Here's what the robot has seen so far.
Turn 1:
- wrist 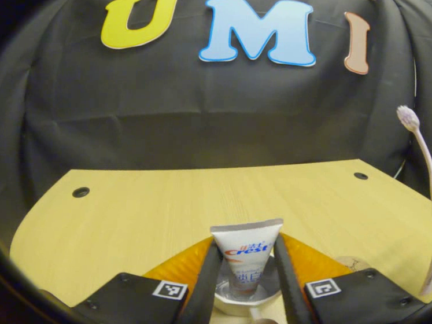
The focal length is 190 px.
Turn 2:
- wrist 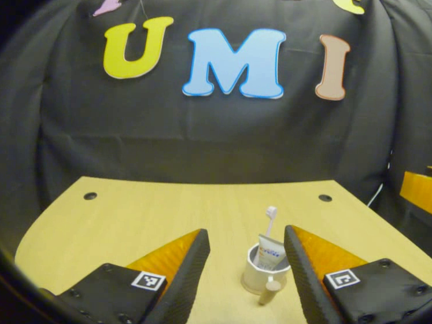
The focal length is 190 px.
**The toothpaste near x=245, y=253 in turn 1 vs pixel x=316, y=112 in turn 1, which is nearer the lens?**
The toothpaste near x=245, y=253 in turn 1

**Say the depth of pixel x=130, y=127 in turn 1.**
58.0 cm

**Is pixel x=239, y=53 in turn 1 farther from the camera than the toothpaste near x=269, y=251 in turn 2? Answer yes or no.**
Yes

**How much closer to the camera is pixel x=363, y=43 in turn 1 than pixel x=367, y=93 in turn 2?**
17.3 cm

